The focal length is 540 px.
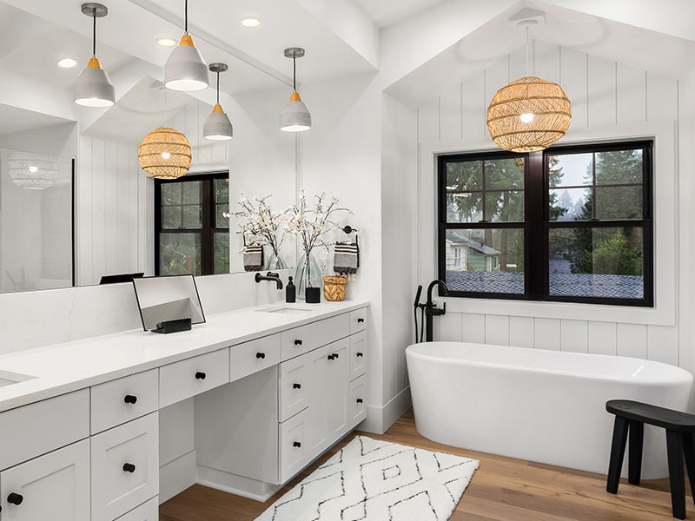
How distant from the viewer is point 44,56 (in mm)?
2057

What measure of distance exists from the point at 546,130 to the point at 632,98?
105cm

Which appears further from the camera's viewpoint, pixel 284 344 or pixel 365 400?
pixel 365 400

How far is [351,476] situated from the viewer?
9.76ft

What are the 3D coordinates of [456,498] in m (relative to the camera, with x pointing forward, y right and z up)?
(2.78, 0.54, -1.20)

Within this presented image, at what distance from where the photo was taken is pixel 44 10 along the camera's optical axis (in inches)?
82.3

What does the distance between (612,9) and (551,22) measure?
385mm

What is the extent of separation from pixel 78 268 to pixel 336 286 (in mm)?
1867

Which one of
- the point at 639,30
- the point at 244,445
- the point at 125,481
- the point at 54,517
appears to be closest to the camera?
the point at 54,517

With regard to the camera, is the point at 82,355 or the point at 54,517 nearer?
the point at 54,517

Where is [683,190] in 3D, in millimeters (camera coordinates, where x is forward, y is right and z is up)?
(3664, 2130, 447)

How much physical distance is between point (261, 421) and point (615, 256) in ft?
9.25

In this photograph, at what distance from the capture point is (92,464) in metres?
1.59

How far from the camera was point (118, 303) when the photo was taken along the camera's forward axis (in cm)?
238

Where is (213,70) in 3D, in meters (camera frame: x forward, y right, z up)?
(3.26, -0.83, 1.17)

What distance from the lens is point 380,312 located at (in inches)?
148

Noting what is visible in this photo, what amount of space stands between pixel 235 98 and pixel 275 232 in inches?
36.7

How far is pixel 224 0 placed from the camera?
2.60m

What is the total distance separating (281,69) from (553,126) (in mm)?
1757

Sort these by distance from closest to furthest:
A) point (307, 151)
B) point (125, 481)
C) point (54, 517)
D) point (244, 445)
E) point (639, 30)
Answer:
point (54, 517)
point (125, 481)
point (244, 445)
point (639, 30)
point (307, 151)

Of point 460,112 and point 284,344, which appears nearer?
point 284,344

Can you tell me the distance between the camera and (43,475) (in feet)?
4.68

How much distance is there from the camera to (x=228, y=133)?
3168 millimetres
